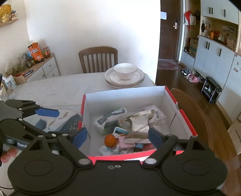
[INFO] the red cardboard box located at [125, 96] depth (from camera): 0.379 m.
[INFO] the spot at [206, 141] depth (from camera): 0.279 m.
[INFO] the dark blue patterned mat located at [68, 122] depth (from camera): 0.408 m.
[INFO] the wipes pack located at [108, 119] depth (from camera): 0.333 m.
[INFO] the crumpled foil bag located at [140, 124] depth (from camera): 0.305 m.
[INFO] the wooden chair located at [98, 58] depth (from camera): 1.232 m.
